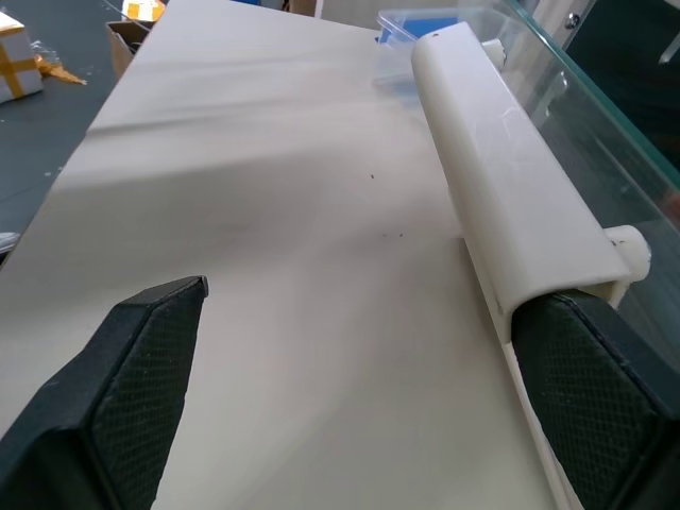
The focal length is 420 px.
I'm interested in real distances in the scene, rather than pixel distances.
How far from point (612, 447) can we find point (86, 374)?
0.258ft

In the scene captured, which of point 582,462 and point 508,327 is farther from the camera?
point 508,327

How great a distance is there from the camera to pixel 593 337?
67mm

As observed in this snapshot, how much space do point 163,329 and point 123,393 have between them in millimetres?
16

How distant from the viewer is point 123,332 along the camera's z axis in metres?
0.068

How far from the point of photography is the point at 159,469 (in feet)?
0.239

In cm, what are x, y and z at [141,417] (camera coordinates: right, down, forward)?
(-3.1, 2.6, 6.6)

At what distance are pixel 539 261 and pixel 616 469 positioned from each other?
1.42 inches

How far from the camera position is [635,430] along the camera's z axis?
5.8 cm

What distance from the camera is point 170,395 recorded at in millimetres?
78

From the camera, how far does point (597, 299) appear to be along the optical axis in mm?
76

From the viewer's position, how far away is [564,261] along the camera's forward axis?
79mm

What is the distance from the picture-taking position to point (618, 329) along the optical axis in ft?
0.222

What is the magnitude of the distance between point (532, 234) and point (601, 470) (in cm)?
4.3

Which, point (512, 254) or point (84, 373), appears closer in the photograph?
point (84, 373)

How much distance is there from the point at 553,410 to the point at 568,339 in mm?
15

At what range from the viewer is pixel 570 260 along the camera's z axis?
0.261ft

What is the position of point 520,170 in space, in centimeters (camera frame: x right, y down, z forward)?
(4.6, -2.1, 10.4)

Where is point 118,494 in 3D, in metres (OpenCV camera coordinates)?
(-0.031, 0.035, 0.060)
